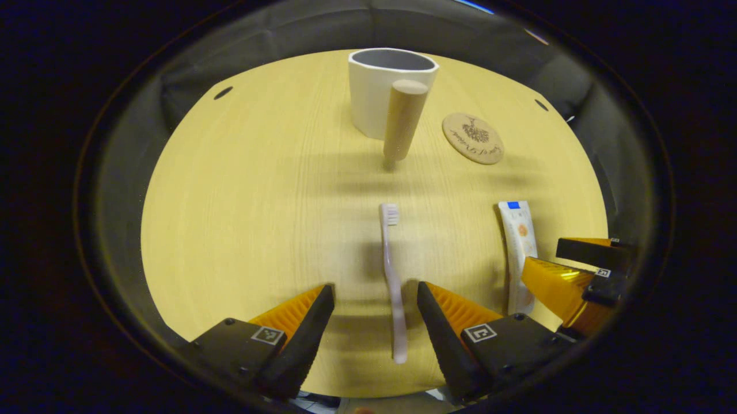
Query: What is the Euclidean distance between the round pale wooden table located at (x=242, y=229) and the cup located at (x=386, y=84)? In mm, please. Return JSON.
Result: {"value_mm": 209}
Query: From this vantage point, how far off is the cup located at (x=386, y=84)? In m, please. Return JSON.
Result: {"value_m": 0.113}
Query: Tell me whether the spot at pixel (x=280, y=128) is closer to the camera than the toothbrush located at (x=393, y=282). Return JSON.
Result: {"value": false}
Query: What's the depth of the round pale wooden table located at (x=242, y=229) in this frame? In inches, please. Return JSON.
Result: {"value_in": 6.4}
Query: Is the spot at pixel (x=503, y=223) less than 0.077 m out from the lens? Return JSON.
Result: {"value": false}
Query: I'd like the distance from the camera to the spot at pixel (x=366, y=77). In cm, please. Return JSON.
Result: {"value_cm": 11.0}
